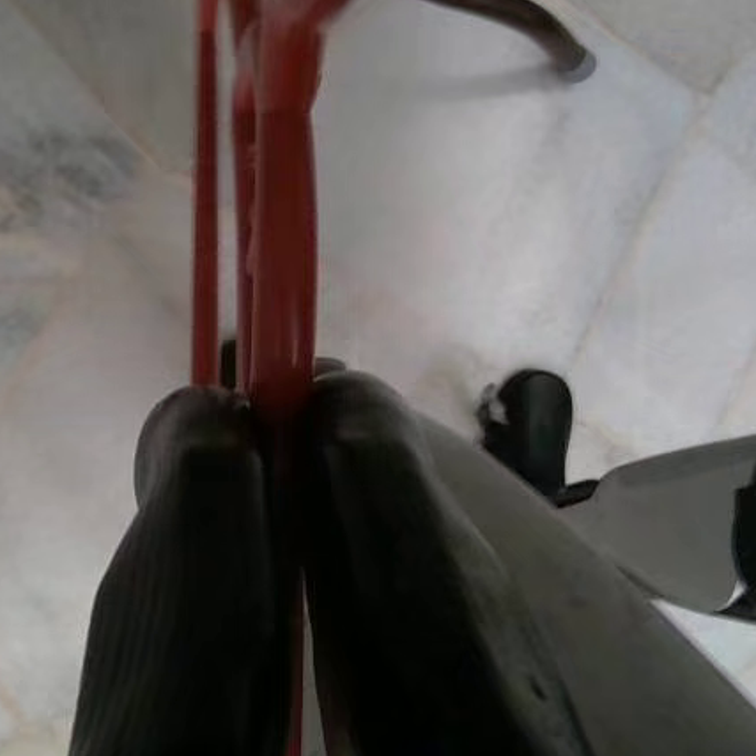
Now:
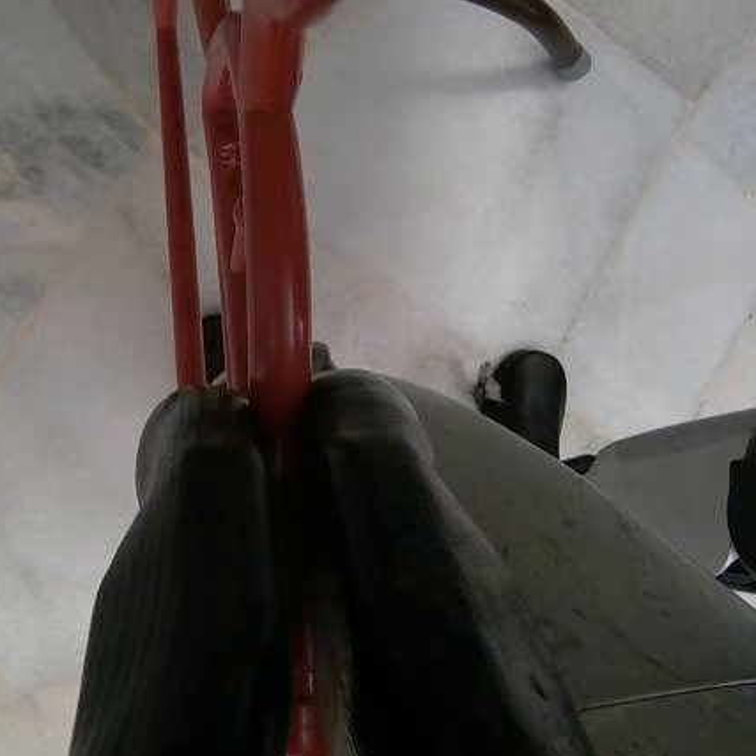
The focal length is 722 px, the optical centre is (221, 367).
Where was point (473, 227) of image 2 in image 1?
[479, 238]
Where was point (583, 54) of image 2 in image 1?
[587, 55]
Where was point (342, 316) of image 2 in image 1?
[347, 331]
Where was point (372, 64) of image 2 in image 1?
[368, 77]
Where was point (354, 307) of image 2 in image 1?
[360, 325]
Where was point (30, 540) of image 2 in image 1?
[43, 571]
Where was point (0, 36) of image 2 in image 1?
out of view
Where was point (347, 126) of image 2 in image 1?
[345, 141]
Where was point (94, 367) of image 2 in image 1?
[99, 396]
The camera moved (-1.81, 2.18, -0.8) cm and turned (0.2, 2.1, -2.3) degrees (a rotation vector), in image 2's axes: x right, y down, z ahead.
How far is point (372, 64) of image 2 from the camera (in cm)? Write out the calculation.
Same point in image 1: (368, 77)
Lens distortion: small
With the camera's turn undone = (368, 77) rotated by (-0.2, -2.1, 2.3) degrees = (352, 87)
Shift in y = 87 - 64 = 23 px
Pixels from centre = 87 - 367 = -280 px
Depth = (focal length * move down - pixels from centre * move ahead) / shift = (722 * 2.18 - (-280) * (-0.8)) / 23 = (1573.96 - 224) / 23 = 1349.96 / 23 = 58.7 cm
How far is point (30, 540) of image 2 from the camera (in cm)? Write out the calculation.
Same point in image 1: (43, 571)
Lens distortion: small
With the camera's turn undone = (43, 571) rotated by (-0.2, -2.1, 2.3) degrees = (6, 568)
Shift in y = 568 - 540 = 28 px
Pixels from centre = 568 - 367 = 201 px
Depth = (focal length * move down - pixels from centre * move ahead) / shift = (722 * 2.18 - 201 * (-0.8)) / 28 = (1573.96 - (-160.8)) / 28 = 1734.76 / 28 = 62.0 cm
